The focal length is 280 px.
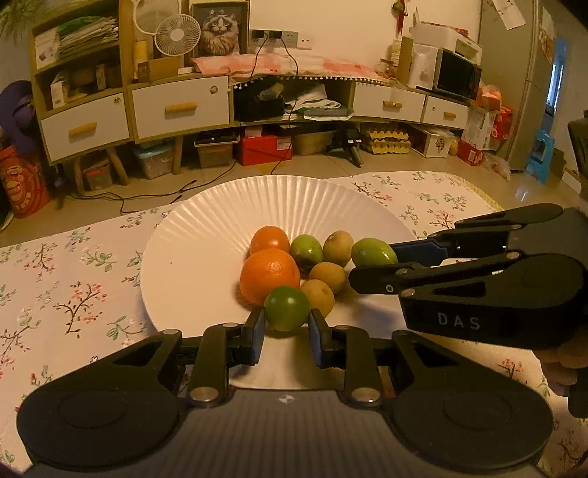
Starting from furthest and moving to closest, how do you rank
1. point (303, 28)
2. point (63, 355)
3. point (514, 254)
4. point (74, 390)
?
point (303, 28) > point (63, 355) > point (514, 254) > point (74, 390)

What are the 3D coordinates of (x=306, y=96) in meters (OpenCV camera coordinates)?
(0.088, -0.663, 1.032)

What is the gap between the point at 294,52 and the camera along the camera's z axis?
0.975m

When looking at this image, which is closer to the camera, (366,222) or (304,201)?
(366,222)

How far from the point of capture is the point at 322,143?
3.962 feet

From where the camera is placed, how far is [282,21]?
93.6 centimetres

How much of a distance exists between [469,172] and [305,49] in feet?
3.844

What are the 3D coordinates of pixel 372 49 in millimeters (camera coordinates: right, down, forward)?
(471, -1101, 1134)

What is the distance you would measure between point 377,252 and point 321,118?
1.031m

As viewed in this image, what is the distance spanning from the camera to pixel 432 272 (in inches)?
4.63

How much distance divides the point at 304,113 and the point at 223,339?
1.100 metres

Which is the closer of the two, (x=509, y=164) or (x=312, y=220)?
(x=312, y=220)

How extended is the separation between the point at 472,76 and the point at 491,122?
334 mm

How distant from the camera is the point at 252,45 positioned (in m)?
0.971

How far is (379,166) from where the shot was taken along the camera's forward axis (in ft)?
3.936

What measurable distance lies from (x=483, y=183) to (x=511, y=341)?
167.3 cm

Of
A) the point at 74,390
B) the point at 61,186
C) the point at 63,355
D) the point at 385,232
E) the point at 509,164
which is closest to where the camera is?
the point at 74,390

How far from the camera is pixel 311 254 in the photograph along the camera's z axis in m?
0.207

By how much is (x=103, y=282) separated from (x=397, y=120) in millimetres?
1413

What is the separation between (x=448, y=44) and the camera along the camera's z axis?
3.003ft

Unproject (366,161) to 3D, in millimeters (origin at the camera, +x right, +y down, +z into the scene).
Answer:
(386, -432, 1224)

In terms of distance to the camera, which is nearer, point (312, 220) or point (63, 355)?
point (63, 355)

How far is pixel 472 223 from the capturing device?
0.501ft
